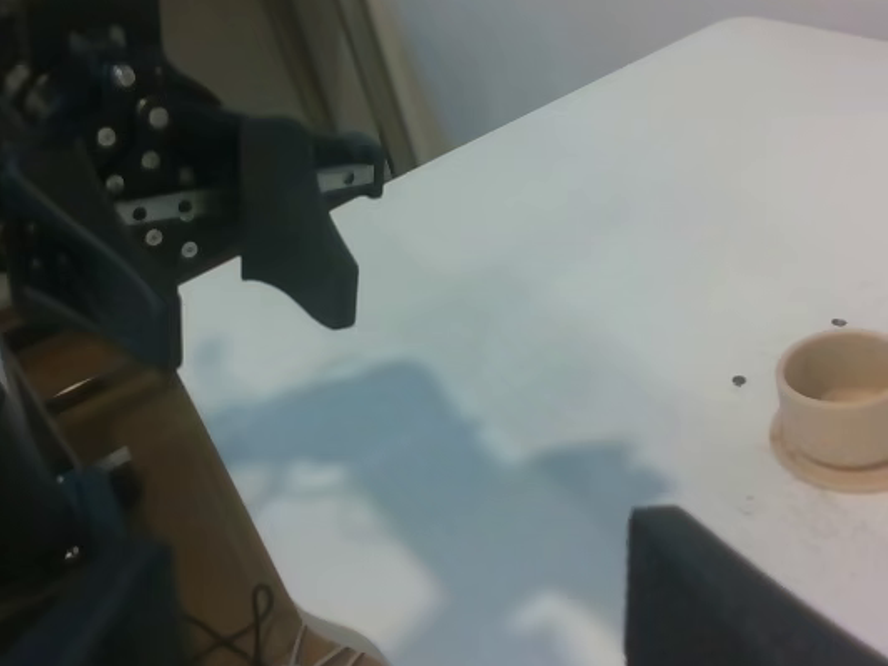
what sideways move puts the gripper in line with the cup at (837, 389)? 224 millimeters to the right.
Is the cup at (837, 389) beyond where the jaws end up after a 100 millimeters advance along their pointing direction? Yes.
